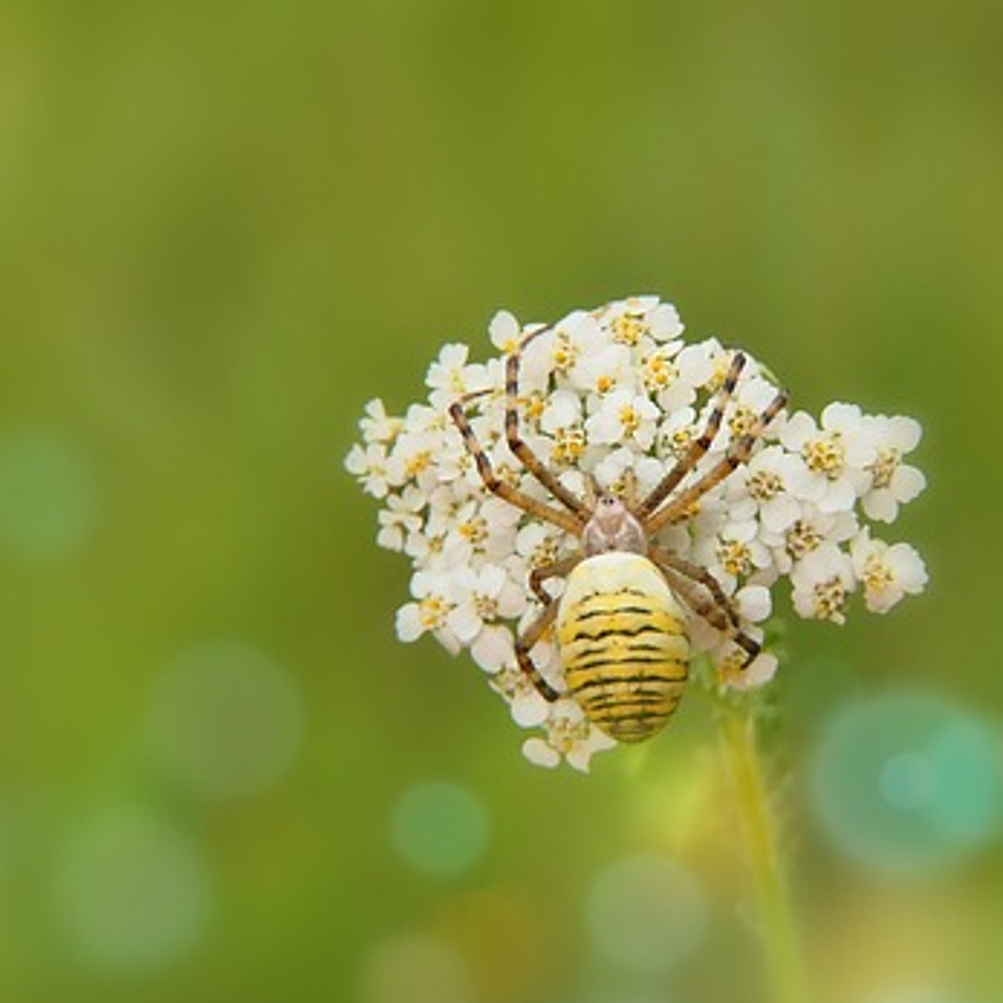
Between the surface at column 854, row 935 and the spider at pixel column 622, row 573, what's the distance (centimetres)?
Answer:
~11.5 centimetres.
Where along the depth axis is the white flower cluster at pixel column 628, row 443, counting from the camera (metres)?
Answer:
~0.215 metres.
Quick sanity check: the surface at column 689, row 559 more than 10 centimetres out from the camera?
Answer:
Yes.
